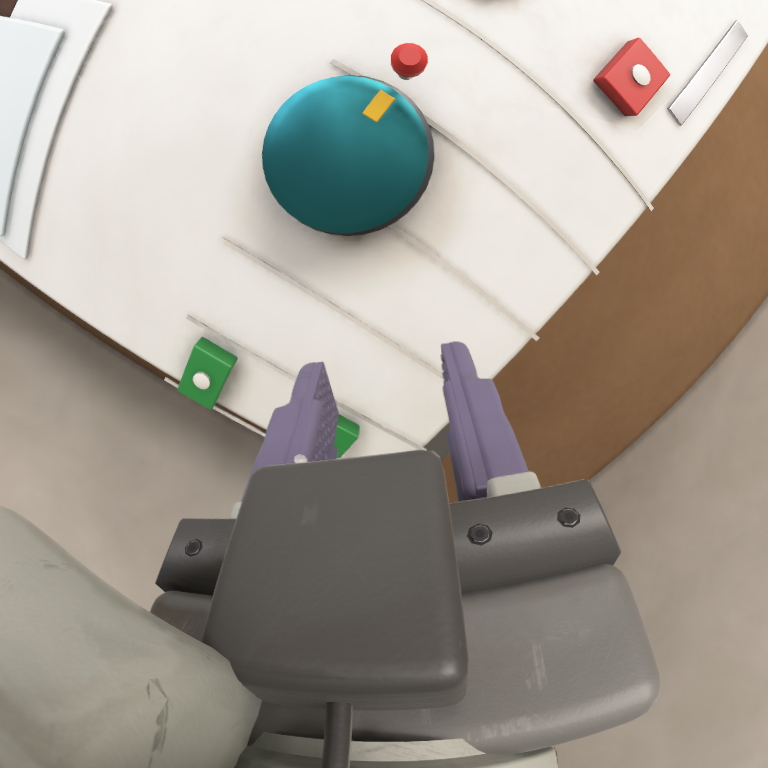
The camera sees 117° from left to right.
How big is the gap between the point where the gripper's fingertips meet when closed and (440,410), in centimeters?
38.3

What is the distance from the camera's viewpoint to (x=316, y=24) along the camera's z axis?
259 mm

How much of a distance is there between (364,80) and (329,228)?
0.469 feet

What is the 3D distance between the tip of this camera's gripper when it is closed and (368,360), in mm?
330

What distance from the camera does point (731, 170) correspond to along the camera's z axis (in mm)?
819

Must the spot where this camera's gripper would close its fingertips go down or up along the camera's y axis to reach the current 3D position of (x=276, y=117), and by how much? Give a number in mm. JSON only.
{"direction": "up", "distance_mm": 234}

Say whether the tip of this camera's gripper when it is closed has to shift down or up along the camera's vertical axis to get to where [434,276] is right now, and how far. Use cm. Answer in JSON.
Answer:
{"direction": "up", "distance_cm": 12.4}

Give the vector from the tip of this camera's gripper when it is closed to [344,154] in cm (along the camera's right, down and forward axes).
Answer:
(-3.6, -19.9, 12.5)

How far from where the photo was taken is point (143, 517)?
3.081 ft

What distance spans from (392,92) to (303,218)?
0.466ft

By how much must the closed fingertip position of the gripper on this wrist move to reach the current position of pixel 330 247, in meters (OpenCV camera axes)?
(-0.062, -0.154, 0.246)

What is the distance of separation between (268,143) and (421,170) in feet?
0.459

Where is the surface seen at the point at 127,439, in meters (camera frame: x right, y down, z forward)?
(-0.889, 0.192, 1.079)

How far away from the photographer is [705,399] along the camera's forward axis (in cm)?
126.9

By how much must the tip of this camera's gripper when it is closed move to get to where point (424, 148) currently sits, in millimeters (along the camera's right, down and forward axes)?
(34, -204, 123)

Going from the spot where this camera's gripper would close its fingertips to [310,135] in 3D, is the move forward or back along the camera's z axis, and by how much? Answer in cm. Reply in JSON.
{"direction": "forward", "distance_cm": 11.5}

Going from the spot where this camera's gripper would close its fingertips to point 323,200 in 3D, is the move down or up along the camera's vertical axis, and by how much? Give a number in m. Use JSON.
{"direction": "up", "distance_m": 0.164}

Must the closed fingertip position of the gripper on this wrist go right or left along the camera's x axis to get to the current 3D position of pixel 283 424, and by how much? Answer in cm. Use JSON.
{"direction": "left", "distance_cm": 3.4}

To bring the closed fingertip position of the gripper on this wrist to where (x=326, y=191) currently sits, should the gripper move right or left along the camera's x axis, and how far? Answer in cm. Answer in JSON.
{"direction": "left", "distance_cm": 5.3}

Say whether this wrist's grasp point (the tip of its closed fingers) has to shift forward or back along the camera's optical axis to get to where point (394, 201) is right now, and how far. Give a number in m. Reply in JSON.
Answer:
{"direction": "forward", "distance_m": 0.149}
